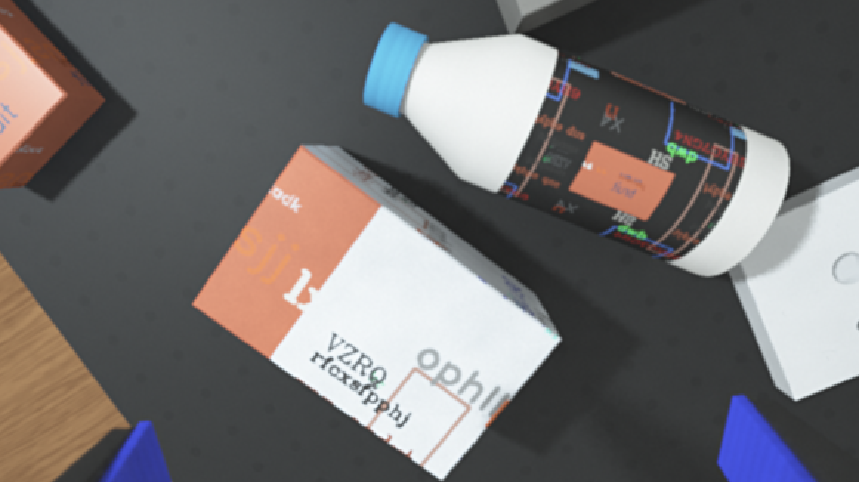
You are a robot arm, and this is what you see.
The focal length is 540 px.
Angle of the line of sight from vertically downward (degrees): 10 degrees
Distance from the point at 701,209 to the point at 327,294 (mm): 124 mm
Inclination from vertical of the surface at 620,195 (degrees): 64 degrees
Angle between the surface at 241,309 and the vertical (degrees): 90 degrees
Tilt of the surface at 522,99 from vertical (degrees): 81 degrees
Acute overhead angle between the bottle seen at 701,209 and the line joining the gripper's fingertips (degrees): 24 degrees
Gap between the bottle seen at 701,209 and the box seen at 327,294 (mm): 21 mm
